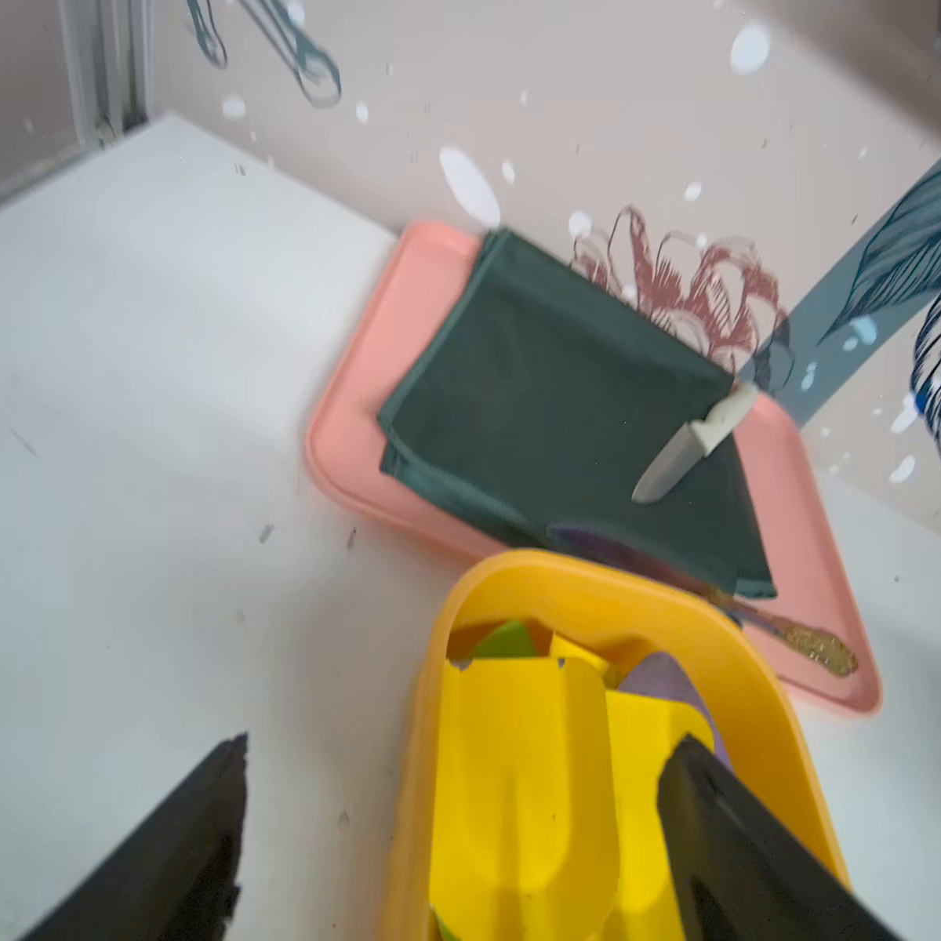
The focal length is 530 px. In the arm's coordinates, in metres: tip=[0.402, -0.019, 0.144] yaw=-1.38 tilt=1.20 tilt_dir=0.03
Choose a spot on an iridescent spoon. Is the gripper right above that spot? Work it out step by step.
Iridescent spoon: pixel (808, 648)
Spot straight below the gripper: (317, 844)
Offset right in the image: about 0.285 m
Offset up in the image: about 0.105 m
Image right, in the arm's axes = (cos(yaw), sin(yaw)) = (cos(-1.38), sin(-1.38)) = (0.190, -0.982)
Image up, in the arm's axes = (-sin(yaw), cos(yaw)) = (0.982, 0.190)
Move = offset right * image right + offset up * image up = 0.285 * (0.190, -0.982) + 0.105 * (0.982, 0.190) = (0.157, -0.260) m
Goal = tip + move = (0.402, -0.019) + (0.157, -0.260) = (0.559, -0.279) m
Length of the move = sqrt(0.157^2 + (-0.260)^2) = 0.304 m
Lined up (within 0.02 m)? 0.304 >= 0.02, so no
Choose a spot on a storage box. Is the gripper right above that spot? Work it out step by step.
Storage box: pixel (611, 581)
Spot straight below the gripper: (317, 844)
Offset right in the image: about 0.092 m
Offset up in the image: about 0.080 m
Image right, in the arm's axes = (cos(yaw), sin(yaw)) = (cos(-1.38), sin(-1.38)) = (0.190, -0.982)
Image up, in the arm's axes = (-sin(yaw), cos(yaw)) = (0.982, 0.190)
Move = offset right * image right + offset up * image up = 0.092 * (0.190, -0.982) + 0.080 * (0.982, 0.190) = (0.096, -0.075) m
Goal = tip + move = (0.402, -0.019) + (0.096, -0.075) = (0.498, -0.094) m
Length of the move = sqrt(0.096^2 + (-0.075)^2) = 0.122 m
Lined up (within 0.02 m)? 0.122 >= 0.02, so no
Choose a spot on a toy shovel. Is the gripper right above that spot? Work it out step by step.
Toy shovel: pixel (518, 782)
Spot straight below the gripper: (317, 844)
Offset right in the image: about 0.058 m
Offset up in the image: about 0.014 m
Image right, in the arm's axes = (cos(yaw), sin(yaw)) = (cos(-1.38), sin(-1.38)) = (0.190, -0.982)
Image up, in the arm's axes = (-sin(yaw), cos(yaw)) = (0.982, 0.190)
Move = offset right * image right + offset up * image up = 0.058 * (0.190, -0.982) + 0.014 * (0.982, 0.190) = (0.025, -0.054) m
Goal = tip + move = (0.402, -0.019) + (0.025, -0.054) = (0.427, -0.073) m
Length of the move = sqrt(0.025^2 + (-0.054)^2) = 0.060 m
Lined up (within 0.02 m)? 0.060 >= 0.02, so no
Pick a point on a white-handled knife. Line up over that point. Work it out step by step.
White-handled knife: pixel (695, 445)
Spot straight below the gripper: (317, 844)
Offset right in the image: about 0.234 m
Offset up in the image: about 0.237 m
Image right, in the arm's axes = (cos(yaw), sin(yaw)) = (cos(-1.38), sin(-1.38)) = (0.190, -0.982)
Image up, in the arm's axes = (-sin(yaw), cos(yaw)) = (0.982, 0.190)
Move = offset right * image right + offset up * image up = 0.234 * (0.190, -0.982) + 0.237 * (0.982, 0.190) = (0.277, -0.185) m
Goal = tip + move = (0.402, -0.019) + (0.277, -0.185) = (0.679, -0.204) m
Length of the move = sqrt(0.277^2 + (-0.185)^2) = 0.333 m
Lined up before the move (within 0.02 m)? 0.333 >= 0.02, so no
